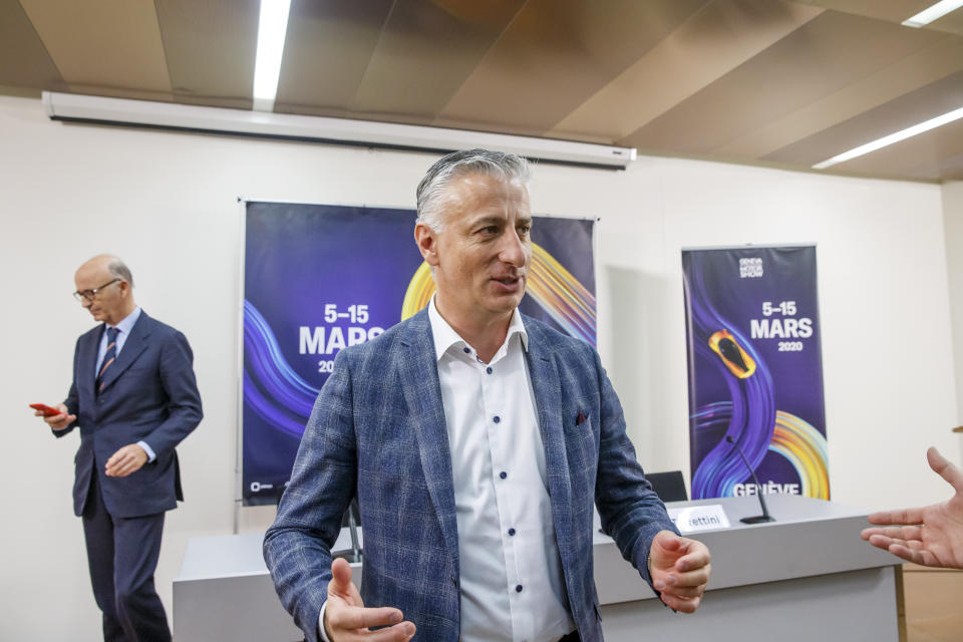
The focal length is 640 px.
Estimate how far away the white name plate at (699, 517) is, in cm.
225.2
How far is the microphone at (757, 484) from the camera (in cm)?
237.5
